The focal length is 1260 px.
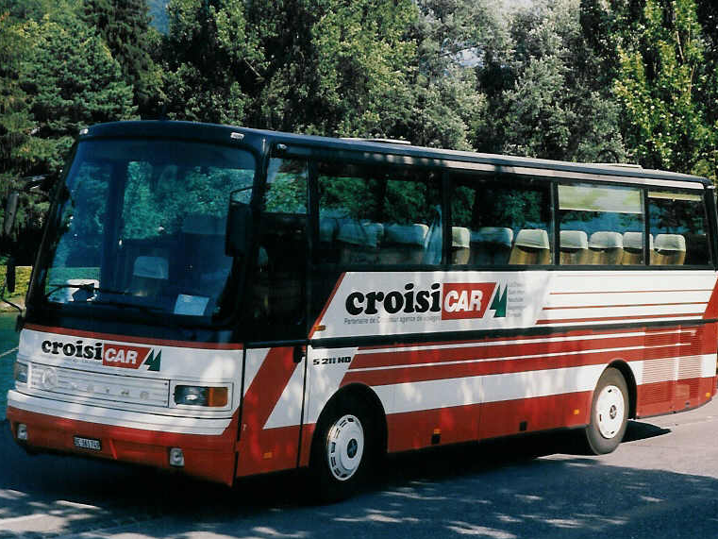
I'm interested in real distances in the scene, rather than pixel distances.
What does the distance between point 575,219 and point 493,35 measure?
4162 cm

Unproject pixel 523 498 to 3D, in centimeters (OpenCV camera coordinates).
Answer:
(150, 210, 1154)

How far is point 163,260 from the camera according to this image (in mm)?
10304

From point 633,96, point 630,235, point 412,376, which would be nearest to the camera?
point 412,376

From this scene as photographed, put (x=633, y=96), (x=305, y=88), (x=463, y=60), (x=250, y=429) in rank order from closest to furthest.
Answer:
1. (x=250, y=429)
2. (x=633, y=96)
3. (x=305, y=88)
4. (x=463, y=60)

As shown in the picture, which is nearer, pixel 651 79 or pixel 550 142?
pixel 651 79

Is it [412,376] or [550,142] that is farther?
[550,142]

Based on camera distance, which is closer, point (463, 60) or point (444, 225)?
point (444, 225)

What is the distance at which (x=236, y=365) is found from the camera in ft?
33.2

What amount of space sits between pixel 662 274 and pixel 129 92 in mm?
48628

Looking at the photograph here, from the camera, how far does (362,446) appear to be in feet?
37.9

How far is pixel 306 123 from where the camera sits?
1951 inches

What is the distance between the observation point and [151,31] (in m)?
70.9

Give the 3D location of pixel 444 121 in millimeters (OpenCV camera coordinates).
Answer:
(3506, -6048, 51472)

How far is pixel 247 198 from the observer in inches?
414

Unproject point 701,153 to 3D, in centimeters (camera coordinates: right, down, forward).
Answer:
(654, -222, 2402)

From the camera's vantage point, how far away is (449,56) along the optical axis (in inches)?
2197

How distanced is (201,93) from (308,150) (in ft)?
125

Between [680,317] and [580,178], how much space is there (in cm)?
263

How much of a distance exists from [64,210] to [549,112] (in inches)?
1593

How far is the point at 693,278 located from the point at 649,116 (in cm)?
857

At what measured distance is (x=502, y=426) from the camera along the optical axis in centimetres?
1331

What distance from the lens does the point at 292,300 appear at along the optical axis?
10763 mm
